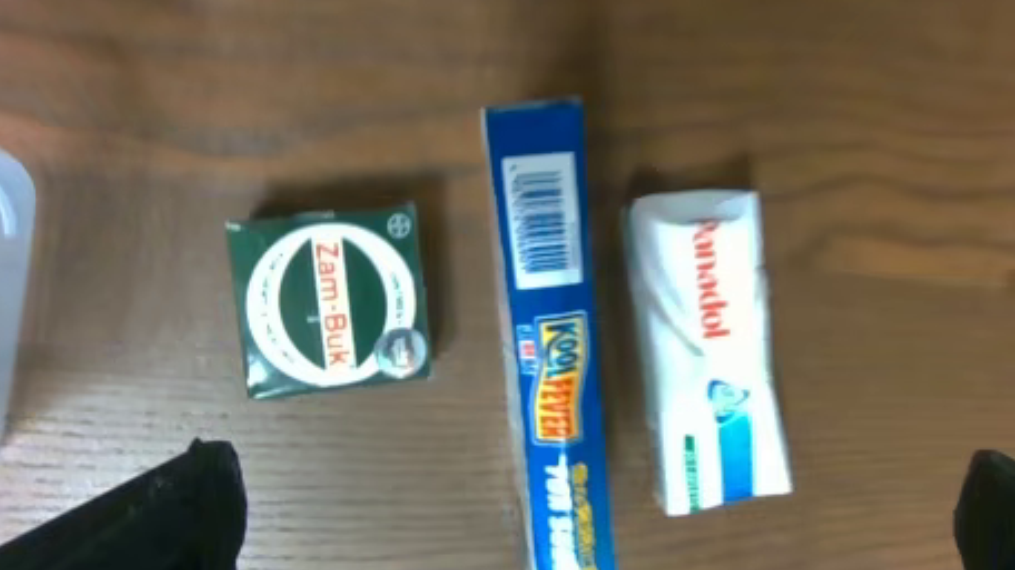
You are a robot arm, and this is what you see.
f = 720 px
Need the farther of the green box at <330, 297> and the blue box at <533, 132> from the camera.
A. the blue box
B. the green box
B. the green box

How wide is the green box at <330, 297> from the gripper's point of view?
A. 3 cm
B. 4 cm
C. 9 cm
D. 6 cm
D. 6 cm

